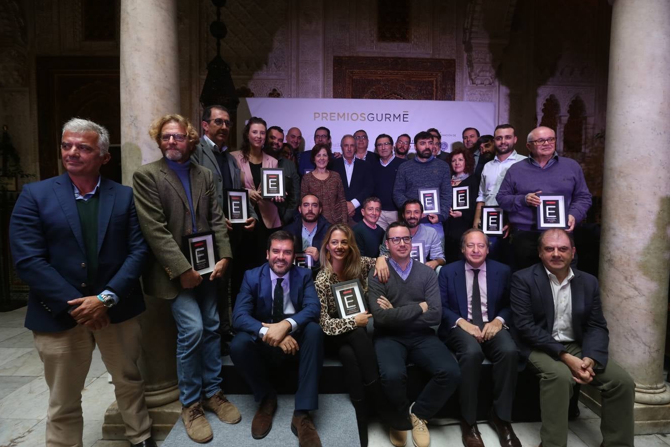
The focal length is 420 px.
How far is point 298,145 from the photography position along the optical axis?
21.7 feet

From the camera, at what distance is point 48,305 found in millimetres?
2553

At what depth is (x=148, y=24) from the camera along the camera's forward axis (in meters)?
3.39

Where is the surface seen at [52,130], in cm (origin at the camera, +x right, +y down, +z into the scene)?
(-531, -175, 783)

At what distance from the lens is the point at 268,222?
4.38 meters

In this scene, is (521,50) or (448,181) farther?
(521,50)

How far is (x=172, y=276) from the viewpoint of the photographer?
9.69ft

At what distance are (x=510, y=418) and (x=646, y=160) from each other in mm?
2494

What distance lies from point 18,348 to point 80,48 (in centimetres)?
556

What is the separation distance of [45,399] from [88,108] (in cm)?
574

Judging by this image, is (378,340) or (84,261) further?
(378,340)

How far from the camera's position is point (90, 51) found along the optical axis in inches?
309

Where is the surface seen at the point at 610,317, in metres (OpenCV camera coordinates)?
(2.52, 0.86, 3.80)

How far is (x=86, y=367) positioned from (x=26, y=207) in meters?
1.11

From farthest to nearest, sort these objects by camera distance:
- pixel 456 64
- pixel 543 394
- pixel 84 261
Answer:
pixel 456 64 > pixel 543 394 > pixel 84 261

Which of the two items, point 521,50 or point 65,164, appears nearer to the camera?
point 65,164

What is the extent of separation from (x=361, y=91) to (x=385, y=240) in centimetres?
484

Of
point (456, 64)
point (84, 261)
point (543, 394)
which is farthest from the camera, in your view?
point (456, 64)

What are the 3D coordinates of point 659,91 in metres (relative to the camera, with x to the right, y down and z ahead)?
(2.81, -1.14, 3.59)

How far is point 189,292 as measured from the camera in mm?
3117

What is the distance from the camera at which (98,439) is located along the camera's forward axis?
3.41 metres

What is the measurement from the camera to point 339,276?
3.61 m

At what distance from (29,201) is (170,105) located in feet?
4.54
